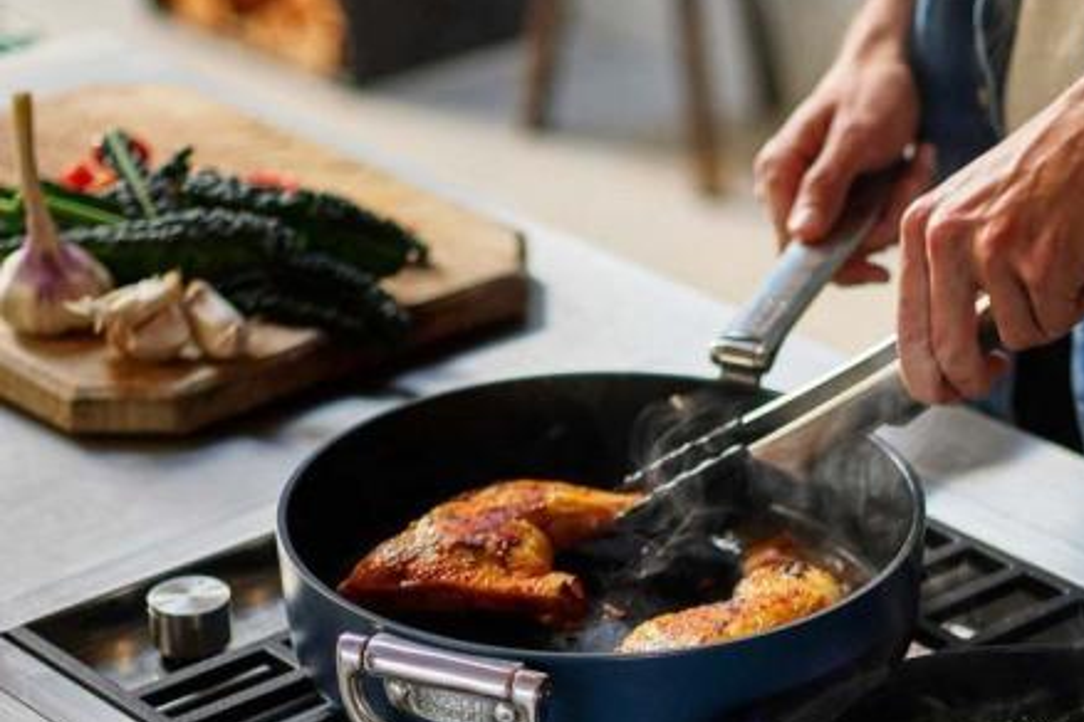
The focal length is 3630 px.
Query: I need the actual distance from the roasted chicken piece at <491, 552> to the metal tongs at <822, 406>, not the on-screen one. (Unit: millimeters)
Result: Roughly 165mm
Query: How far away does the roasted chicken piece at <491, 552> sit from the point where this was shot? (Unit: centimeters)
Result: Roughly 158.0cm
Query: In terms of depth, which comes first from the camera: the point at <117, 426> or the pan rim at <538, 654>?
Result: The pan rim at <538, 654>
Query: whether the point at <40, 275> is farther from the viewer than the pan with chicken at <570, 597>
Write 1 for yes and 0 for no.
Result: 1
